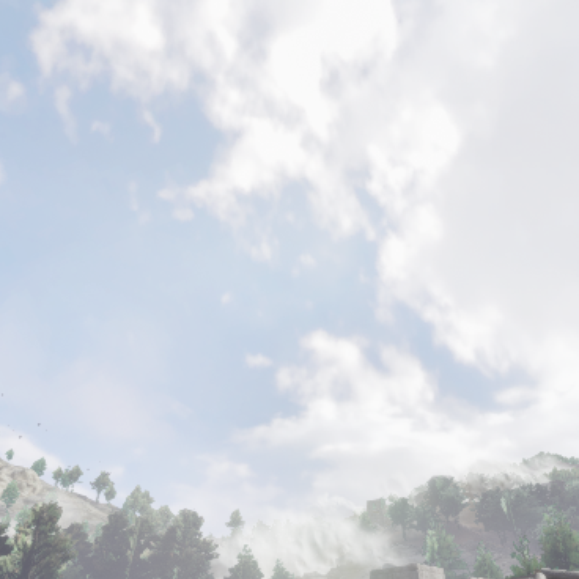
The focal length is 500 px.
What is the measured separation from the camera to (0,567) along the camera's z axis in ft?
132

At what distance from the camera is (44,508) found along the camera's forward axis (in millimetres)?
45652

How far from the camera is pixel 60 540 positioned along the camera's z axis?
43.6 metres

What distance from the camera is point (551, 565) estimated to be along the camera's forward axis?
3364 cm

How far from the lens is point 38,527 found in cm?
4473
